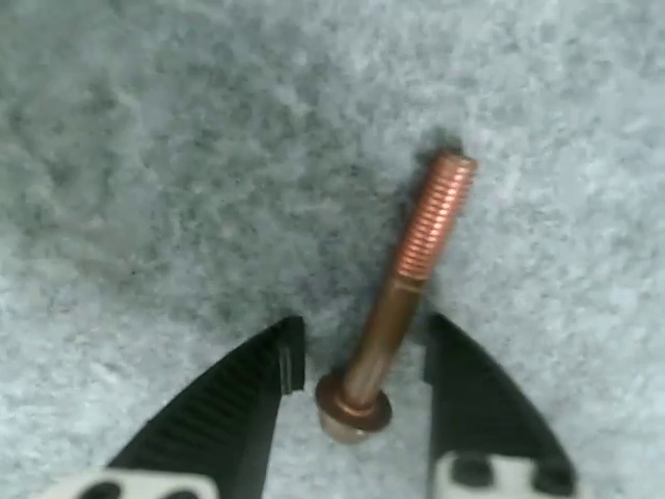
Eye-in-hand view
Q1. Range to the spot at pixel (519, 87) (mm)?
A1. 93

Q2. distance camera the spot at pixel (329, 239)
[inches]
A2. 4.2

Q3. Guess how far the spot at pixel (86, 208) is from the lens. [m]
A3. 0.096

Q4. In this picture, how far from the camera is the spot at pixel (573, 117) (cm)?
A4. 9.7

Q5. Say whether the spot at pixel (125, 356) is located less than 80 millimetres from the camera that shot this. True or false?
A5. false

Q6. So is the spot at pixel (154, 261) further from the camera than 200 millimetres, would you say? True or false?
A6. false

